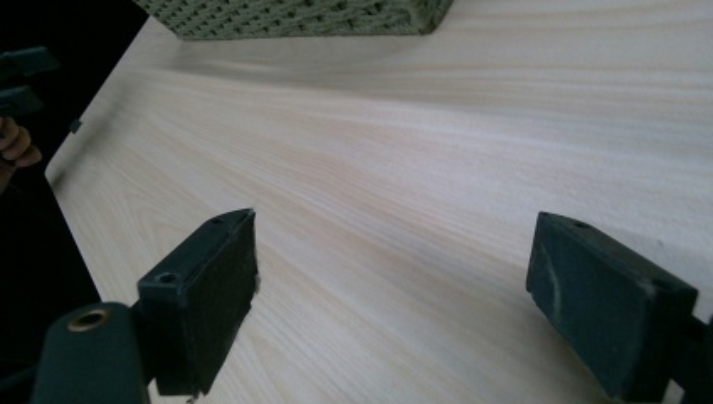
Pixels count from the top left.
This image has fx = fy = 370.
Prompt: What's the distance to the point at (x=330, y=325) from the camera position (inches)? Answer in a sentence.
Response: From where the picture was taken, the point at (x=330, y=325) is about 6.1 in away.

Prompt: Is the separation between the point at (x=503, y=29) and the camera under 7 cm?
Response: nope

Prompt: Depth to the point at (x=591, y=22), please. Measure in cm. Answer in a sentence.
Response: Seen from the camera, the point at (x=591, y=22) lies at a depth of 14.2 cm.

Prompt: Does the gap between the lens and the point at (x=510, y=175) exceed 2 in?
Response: yep

